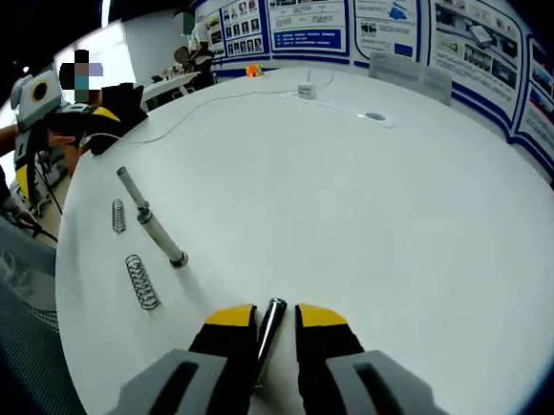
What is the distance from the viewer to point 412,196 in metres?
0.18

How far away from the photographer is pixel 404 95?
0.52m

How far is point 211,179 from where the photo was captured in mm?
224

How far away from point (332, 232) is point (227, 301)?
0.322ft

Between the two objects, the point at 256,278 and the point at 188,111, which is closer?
the point at 256,278

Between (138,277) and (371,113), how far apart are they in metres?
0.46

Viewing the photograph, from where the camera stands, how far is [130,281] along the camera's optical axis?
0.14 metres

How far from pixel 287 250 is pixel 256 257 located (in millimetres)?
25

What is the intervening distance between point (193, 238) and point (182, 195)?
69 mm

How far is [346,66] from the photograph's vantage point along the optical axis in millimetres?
1709

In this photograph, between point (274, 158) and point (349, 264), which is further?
point (274, 158)

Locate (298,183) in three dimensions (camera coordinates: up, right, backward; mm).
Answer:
(25, 22, -206)

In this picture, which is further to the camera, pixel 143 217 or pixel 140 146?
pixel 140 146

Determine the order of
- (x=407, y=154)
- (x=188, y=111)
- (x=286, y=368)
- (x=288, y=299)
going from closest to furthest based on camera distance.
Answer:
(x=286, y=368) < (x=288, y=299) < (x=407, y=154) < (x=188, y=111)

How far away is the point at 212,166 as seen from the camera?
0.802 feet

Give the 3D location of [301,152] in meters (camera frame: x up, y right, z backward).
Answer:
(0.071, 0.031, -0.250)

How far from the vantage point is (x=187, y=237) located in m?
0.17

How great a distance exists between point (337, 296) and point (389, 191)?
12.8 cm

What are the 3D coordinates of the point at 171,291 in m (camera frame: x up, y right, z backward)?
(-0.065, -0.082, -0.131)

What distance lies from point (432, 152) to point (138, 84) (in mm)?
4811

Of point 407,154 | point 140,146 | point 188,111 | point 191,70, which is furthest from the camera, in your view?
point 191,70

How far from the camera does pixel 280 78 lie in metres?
0.66

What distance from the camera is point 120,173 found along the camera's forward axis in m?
0.16
